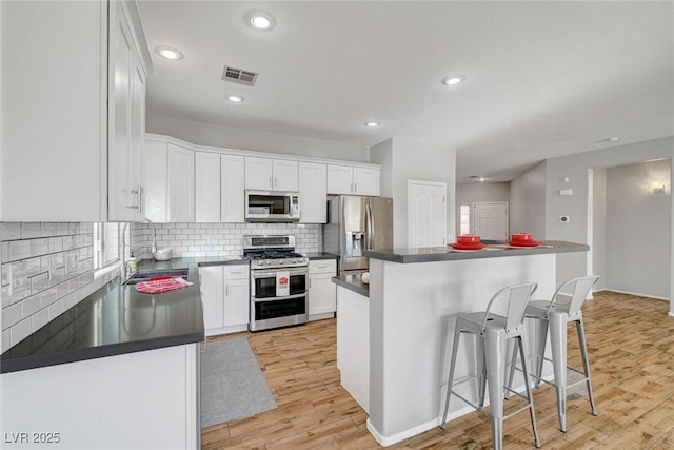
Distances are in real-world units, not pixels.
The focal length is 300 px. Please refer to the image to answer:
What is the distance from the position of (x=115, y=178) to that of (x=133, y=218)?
39 centimetres

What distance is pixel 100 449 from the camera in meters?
1.04

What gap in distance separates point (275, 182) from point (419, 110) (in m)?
2.07

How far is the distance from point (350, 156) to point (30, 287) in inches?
169

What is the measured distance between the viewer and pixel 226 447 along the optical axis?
182 centimetres

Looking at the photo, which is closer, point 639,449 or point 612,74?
point 639,449

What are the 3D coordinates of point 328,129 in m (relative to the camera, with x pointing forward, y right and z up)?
(4.16, -0.13, 1.34)

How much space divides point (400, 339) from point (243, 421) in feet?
4.07

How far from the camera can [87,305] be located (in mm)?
1546

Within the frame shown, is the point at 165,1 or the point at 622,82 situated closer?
the point at 165,1

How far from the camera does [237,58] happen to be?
94.0 inches

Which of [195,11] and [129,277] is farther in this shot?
[129,277]

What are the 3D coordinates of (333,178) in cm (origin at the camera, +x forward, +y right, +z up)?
(448, -6, 70)

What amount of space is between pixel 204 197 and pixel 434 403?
130 inches

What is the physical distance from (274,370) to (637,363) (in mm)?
3563

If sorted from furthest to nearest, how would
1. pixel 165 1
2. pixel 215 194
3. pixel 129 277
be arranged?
pixel 215 194, pixel 129 277, pixel 165 1

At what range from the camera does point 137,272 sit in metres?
2.68

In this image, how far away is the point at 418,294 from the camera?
1932 millimetres

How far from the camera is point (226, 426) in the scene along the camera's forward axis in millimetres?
2006

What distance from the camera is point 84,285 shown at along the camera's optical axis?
1682 mm

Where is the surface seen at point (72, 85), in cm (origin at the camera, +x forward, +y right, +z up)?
(100, -89, 47)

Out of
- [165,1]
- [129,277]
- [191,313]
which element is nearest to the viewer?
[191,313]

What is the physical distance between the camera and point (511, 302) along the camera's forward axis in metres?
1.68
